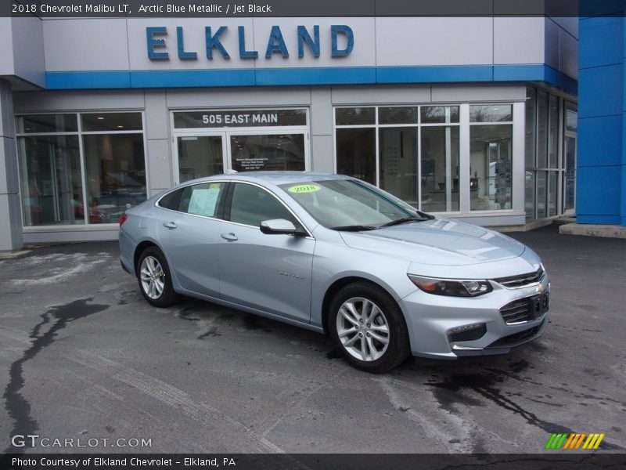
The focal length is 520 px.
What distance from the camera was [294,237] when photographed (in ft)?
14.9

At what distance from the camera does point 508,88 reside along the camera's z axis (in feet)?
41.5

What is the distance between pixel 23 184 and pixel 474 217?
10.9m

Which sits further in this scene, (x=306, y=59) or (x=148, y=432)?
(x=306, y=59)

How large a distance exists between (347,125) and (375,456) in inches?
405

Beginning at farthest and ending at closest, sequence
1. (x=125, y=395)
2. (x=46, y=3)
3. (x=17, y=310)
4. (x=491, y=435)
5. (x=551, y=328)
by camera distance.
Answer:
1. (x=46, y=3)
2. (x=17, y=310)
3. (x=551, y=328)
4. (x=125, y=395)
5. (x=491, y=435)

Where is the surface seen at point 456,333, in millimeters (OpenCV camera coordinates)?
(1023, 700, 3721)

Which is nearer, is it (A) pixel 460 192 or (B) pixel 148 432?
(B) pixel 148 432

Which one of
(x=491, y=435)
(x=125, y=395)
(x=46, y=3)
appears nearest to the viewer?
(x=491, y=435)

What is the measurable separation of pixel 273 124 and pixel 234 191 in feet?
24.2

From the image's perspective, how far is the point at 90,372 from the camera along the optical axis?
14.0 feet

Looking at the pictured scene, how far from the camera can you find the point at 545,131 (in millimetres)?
14734

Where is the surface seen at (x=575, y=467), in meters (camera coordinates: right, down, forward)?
(1.46, 1.29, 2.91)

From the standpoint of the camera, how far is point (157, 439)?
127 inches

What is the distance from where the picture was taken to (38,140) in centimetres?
1227

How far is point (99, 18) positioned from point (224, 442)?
37.2 feet

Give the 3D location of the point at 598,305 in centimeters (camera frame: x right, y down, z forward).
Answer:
(334, 83, 612)

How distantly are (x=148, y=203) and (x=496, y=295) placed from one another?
4404 mm

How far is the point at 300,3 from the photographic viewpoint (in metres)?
11.9

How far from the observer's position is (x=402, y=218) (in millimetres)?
5105

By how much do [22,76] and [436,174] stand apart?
9.36 m

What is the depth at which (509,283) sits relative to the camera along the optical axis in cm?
388

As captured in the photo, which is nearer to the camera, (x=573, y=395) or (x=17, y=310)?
(x=573, y=395)
